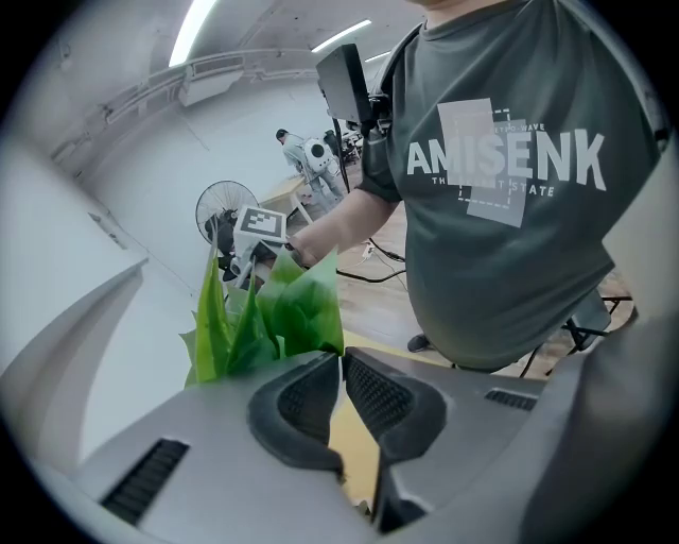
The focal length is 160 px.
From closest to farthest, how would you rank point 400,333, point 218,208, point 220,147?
point 400,333, point 218,208, point 220,147

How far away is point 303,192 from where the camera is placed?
127.49 inches

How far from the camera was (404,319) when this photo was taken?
3.896ft

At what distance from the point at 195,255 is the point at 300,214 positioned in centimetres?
217.7

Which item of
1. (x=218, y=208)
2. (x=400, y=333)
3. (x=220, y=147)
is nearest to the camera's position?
(x=400, y=333)

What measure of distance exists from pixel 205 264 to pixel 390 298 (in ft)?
8.923

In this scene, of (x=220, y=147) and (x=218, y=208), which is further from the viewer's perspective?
(x=220, y=147)

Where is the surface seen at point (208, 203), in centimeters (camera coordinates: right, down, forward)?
(-140.0, -71.3, 133.8)

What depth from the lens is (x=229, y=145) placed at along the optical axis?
6.512ft

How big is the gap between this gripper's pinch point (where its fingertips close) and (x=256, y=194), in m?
3.264

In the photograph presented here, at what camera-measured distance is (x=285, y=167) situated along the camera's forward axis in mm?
2896

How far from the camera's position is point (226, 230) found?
2.132 metres

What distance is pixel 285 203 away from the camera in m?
3.250

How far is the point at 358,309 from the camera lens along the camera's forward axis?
1.426 metres

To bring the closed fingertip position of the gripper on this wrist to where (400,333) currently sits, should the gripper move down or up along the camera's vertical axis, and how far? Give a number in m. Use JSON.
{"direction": "down", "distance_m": 0.427}

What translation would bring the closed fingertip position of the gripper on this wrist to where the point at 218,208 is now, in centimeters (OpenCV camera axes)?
(-133.8, -72.5, 131.5)

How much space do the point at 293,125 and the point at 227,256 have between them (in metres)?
3.143

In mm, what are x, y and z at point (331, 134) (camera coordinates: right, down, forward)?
(-251, -3826, 3687)

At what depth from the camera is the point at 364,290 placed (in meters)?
1.512

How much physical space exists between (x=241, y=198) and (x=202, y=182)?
1214 mm

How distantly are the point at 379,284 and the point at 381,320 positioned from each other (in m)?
0.351

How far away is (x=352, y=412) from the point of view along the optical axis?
15.72 inches

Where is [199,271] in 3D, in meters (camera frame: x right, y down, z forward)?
(-2.211, 0.015, 2.042)

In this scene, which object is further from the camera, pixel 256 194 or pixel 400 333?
pixel 256 194

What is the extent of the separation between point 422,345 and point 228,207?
226.2 centimetres
